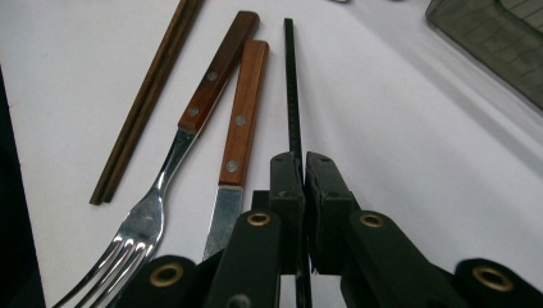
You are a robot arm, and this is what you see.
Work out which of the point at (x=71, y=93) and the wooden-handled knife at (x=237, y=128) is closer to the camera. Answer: the wooden-handled knife at (x=237, y=128)
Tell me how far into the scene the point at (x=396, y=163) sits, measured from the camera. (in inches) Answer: 6 in
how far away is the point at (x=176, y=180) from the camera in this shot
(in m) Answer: 0.15 m
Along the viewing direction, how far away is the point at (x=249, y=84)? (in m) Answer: 0.16 m
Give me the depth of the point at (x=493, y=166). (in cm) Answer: 14 cm
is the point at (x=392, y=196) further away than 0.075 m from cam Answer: yes
